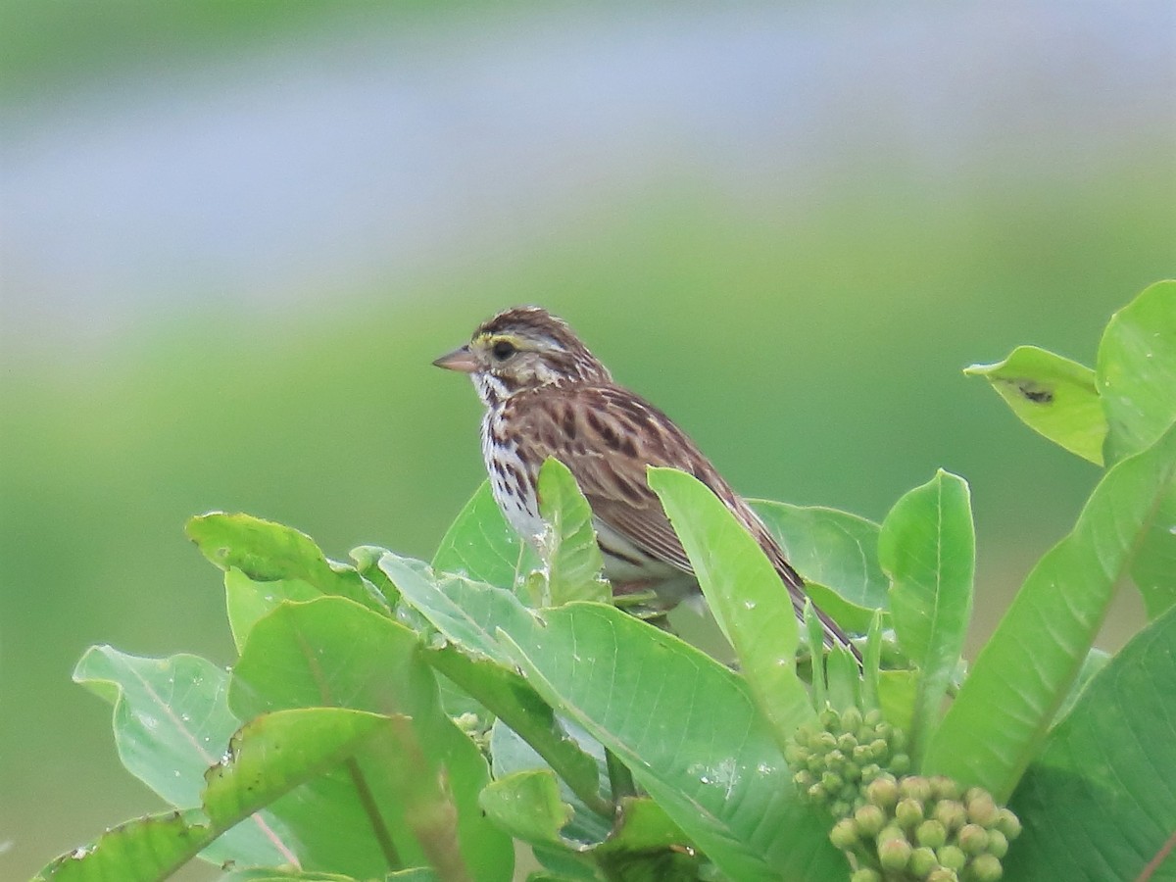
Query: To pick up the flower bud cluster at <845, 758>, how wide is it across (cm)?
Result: about 2.5cm
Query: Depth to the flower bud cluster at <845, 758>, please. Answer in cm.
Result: about 54.0cm
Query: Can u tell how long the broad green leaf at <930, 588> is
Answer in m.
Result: about 0.064m
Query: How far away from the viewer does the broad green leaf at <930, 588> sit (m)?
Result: about 0.566m
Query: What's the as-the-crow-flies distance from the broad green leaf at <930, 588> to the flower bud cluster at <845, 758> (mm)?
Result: about 47mm
